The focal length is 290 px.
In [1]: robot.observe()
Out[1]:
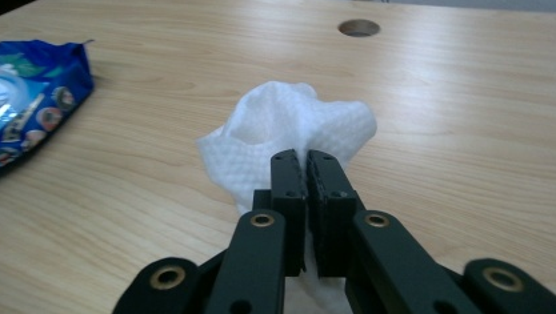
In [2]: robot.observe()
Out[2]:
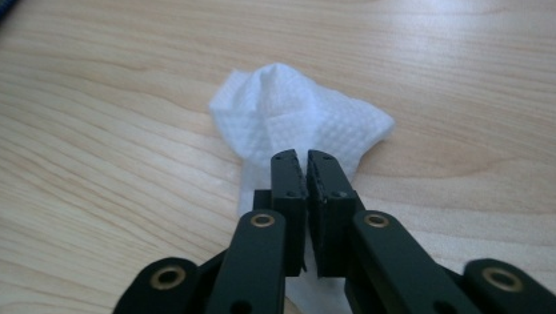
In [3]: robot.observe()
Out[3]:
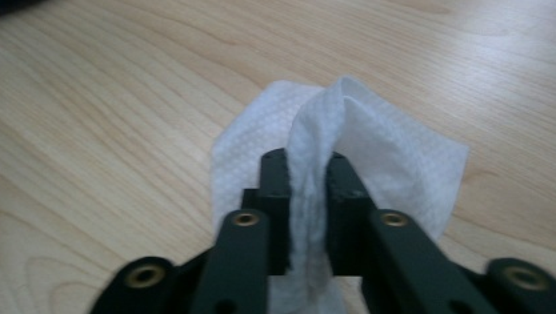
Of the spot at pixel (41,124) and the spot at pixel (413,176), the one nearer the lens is the spot at pixel (413,176).
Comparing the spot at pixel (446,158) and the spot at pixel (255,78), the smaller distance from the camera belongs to the spot at pixel (446,158).
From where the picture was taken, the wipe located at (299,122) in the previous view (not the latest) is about 4.2 inches away.
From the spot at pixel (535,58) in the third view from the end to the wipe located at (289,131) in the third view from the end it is 12.2 inches.
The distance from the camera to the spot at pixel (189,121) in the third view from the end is 9.9 inches.
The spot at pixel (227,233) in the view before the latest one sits 4.8 inches from the camera.
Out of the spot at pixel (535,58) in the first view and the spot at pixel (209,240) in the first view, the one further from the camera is the spot at pixel (535,58) in the first view.
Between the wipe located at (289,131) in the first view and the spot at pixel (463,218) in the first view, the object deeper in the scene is the spot at pixel (463,218) in the first view.
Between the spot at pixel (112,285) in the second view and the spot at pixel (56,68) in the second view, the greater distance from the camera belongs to the spot at pixel (56,68) in the second view.
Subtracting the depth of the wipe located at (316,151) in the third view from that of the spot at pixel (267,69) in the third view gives 2.1 inches.
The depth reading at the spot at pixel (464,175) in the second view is 4.7 inches.
